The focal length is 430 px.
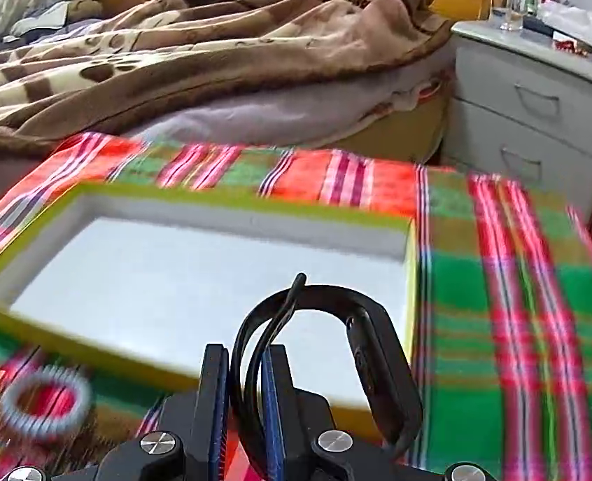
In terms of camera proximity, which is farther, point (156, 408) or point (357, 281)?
point (357, 281)

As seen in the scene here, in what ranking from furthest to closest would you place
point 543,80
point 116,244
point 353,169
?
point 543,80 > point 353,169 > point 116,244

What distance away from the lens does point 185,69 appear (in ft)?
2.104

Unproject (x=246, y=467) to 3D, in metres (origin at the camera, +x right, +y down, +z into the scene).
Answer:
(-0.021, 0.110, 0.188)

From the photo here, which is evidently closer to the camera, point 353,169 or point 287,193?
point 287,193

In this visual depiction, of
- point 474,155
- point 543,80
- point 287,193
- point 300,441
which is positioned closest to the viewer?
point 300,441

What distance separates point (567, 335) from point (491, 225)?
123 mm

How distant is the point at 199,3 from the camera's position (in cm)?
130.1

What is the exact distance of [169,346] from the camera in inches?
9.57

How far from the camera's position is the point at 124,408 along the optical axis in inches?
8.24

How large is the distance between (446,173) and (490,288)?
6.17 inches

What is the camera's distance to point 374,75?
0.738 meters

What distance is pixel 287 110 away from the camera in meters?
0.670

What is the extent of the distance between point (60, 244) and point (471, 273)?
1.064 feet

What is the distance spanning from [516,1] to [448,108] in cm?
30.3

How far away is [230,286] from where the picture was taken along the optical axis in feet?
0.935

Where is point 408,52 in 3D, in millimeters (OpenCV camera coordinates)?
(230, -368, 778)

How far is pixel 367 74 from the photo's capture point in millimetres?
720

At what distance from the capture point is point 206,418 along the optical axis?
0.079 meters

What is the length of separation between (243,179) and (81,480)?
13.13 inches

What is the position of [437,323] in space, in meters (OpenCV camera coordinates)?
(0.092, 0.053, 0.264)

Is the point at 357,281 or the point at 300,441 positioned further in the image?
the point at 357,281

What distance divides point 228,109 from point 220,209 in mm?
352
